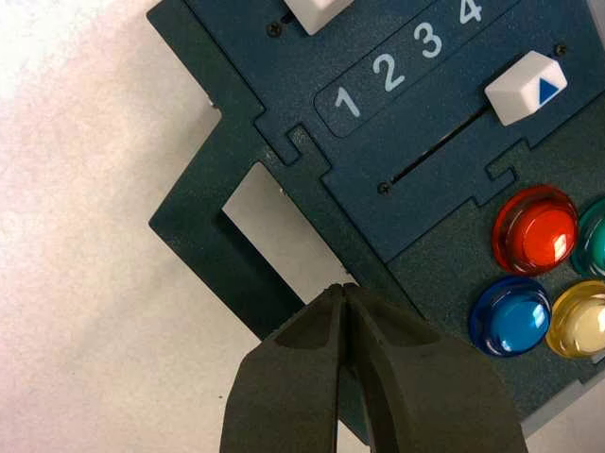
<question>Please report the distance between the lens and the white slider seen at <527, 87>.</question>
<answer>The camera is 11.2 cm from the white slider seen at <527, 87>.</answer>
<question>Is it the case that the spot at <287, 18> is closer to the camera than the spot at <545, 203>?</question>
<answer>yes</answer>
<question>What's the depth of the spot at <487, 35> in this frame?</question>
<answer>Around 12.1 cm.</answer>
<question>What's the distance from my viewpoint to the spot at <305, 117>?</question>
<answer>Close to 11.8 cm.</answer>
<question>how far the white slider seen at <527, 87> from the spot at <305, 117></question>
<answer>Around 6.3 cm, point to point.</answer>
